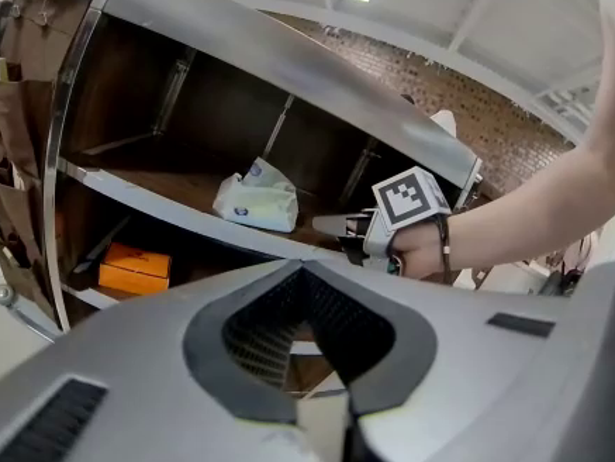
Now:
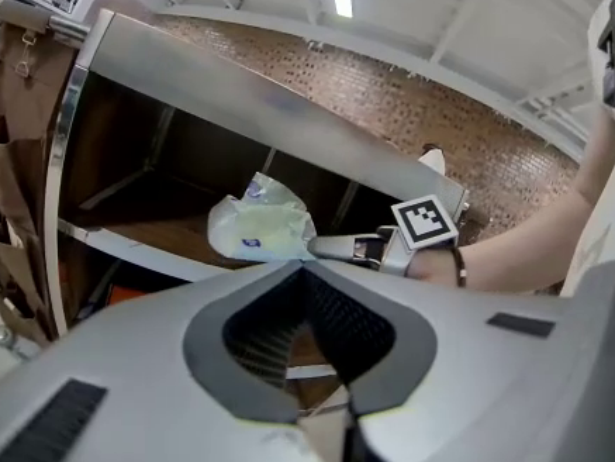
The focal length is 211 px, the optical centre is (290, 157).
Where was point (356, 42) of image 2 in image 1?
[373, 28]
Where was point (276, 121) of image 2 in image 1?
[276, 58]
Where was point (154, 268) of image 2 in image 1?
[150, 212]
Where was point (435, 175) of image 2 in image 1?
[446, 135]
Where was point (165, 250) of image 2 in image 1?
[162, 194]
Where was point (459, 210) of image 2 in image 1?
[470, 181]
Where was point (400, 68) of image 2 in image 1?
[417, 55]
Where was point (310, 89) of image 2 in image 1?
hidden
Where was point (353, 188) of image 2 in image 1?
[363, 163]
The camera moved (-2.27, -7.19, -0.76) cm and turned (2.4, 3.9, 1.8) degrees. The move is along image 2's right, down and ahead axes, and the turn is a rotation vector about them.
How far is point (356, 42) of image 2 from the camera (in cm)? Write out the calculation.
In image 1: (373, 28)
Lens distortion: too large to triangulate
Depth ≈ 241.3 cm
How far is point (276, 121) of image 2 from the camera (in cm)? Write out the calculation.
In image 1: (276, 58)
Lens distortion: too large to triangulate
Depth ≈ 27.5 cm
